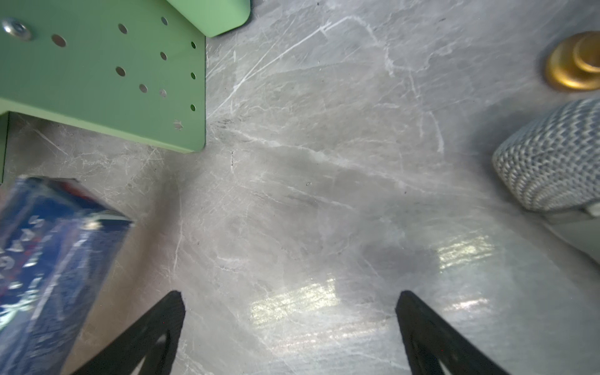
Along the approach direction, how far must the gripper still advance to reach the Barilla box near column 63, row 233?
3.6 cm from the fingertips.
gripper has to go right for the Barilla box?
No
